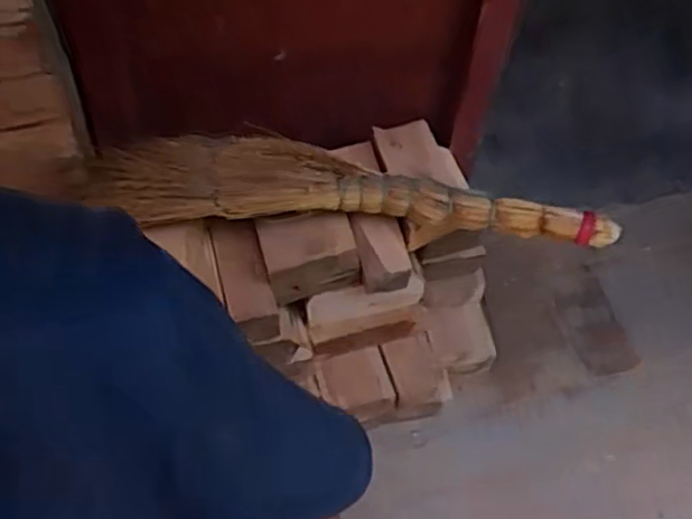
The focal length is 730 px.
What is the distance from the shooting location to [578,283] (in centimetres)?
140.0

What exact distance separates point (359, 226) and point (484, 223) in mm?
166

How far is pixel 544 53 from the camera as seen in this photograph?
5.433 ft

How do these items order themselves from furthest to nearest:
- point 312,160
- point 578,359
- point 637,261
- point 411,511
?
point 637,261 > point 578,359 > point 411,511 > point 312,160

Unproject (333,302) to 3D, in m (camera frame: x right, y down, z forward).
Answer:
(-0.019, 0.062, 1.046)

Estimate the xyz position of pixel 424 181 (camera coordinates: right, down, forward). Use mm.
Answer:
(104, -102, 956)

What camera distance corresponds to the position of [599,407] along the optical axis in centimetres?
125.8

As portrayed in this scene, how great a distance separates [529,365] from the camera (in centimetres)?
129.1

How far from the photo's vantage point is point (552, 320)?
133.7 cm

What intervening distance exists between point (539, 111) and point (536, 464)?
0.773 meters

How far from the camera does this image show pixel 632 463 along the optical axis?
1.205m

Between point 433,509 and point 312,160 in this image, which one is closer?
point 312,160

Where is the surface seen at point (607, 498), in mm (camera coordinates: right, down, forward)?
(425, 388, 1182)

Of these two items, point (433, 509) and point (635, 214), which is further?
point (635, 214)

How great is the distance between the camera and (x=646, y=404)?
1.260m

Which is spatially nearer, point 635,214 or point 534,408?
point 534,408

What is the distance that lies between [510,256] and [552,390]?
0.260 metres

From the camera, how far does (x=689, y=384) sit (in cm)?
129.5

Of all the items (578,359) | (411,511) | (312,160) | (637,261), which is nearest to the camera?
(312,160)

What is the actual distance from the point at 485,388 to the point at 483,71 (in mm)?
545

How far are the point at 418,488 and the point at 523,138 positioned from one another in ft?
2.547

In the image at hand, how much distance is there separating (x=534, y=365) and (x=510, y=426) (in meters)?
0.123

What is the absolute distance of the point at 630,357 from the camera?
1317mm
